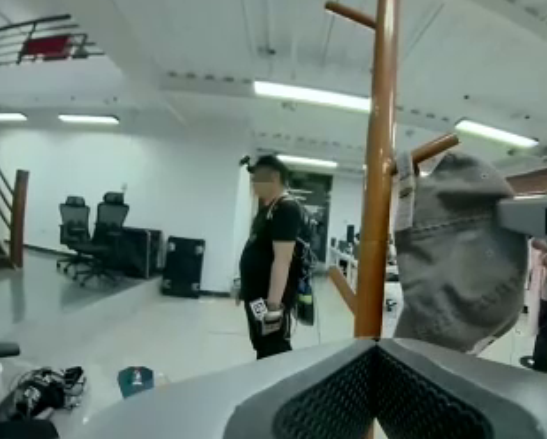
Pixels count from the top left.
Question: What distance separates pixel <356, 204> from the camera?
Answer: Approx. 5.221 metres

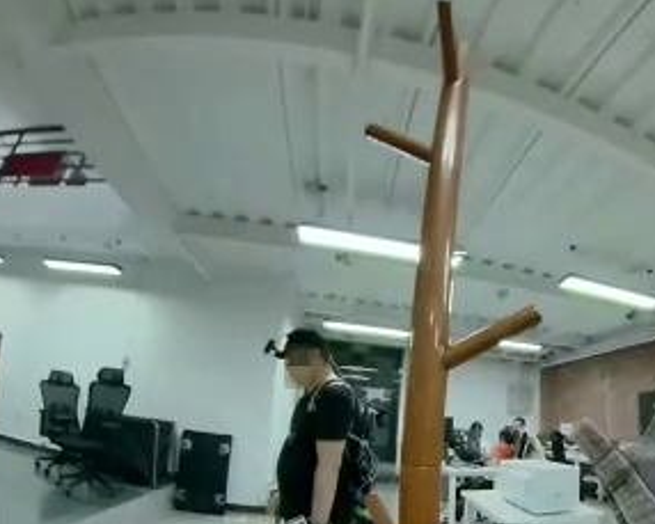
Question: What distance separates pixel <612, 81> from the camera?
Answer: Approx. 1.312 metres

